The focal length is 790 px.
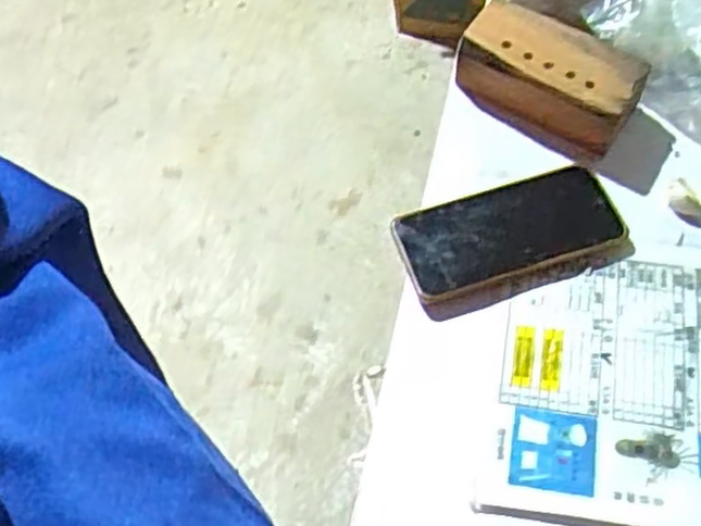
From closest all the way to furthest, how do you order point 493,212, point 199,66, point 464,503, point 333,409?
1. point 464,503
2. point 493,212
3. point 333,409
4. point 199,66

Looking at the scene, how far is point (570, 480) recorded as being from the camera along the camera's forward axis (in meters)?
0.49

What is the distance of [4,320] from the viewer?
26.8cm

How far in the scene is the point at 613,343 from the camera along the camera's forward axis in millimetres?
531

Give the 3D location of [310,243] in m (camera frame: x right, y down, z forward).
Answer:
(-0.075, -0.035, 1.484)

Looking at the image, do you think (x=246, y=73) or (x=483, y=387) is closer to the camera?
(x=483, y=387)

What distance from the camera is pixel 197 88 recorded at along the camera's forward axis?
64.54 inches

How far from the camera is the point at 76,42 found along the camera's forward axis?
1.76 metres

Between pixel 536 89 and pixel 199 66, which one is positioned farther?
pixel 199 66

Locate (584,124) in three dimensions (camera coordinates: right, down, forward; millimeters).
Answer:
(178, -106, 596)

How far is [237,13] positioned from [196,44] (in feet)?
0.40

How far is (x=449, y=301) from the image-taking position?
55.5 centimetres

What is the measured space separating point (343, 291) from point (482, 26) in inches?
33.90

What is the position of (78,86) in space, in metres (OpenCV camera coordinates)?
(-0.581, -0.379, 1.730)

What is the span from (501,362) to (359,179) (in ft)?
3.30

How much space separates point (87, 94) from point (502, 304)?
1408 mm

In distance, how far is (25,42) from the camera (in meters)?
1.78

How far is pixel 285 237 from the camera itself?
1.50 m

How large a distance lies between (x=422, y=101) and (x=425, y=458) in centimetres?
117.8

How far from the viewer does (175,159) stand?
162.1cm

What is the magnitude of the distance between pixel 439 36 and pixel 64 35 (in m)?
0.82

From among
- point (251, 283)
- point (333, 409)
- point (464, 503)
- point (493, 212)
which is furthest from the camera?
point (251, 283)
